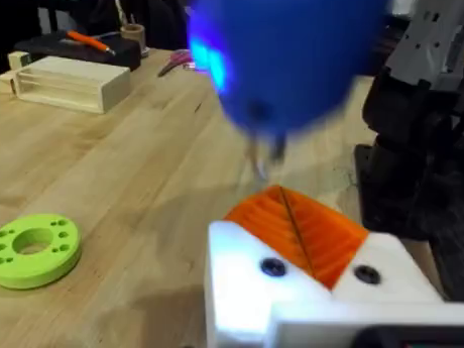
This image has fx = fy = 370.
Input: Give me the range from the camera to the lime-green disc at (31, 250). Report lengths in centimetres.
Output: 37.1 centimetres
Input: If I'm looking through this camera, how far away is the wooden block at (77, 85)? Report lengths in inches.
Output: 25.6 inches
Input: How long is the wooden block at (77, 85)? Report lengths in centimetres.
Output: 20.9 centimetres
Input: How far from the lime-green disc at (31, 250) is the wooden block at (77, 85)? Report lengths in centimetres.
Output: 36.7 centimetres
